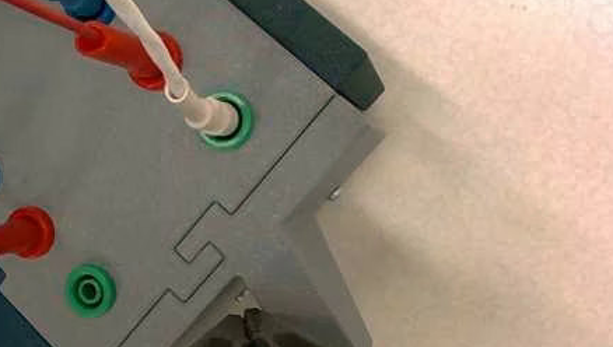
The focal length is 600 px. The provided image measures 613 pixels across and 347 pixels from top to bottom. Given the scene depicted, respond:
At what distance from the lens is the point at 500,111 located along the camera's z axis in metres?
0.23

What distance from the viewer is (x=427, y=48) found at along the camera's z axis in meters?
0.23

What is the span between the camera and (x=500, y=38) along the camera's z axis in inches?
8.88

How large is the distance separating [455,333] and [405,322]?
18 millimetres

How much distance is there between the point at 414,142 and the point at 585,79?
59 millimetres

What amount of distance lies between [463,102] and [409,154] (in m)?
0.03

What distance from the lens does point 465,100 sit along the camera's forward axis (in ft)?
0.75

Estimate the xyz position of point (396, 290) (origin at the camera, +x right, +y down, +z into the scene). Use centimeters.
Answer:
(3.3, 4.5, 23.2)

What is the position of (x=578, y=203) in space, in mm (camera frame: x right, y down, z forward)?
(93, 11, 223)

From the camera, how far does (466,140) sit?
22.7cm

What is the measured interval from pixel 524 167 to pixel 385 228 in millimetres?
52

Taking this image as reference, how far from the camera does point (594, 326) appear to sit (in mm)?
223

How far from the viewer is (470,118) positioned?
227 mm

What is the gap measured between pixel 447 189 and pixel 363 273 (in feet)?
0.14

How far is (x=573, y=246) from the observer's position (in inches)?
8.79

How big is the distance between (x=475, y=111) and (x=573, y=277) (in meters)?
0.07

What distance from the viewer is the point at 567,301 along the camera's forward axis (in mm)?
224

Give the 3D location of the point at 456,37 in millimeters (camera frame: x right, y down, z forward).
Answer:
(52, -48, 228)
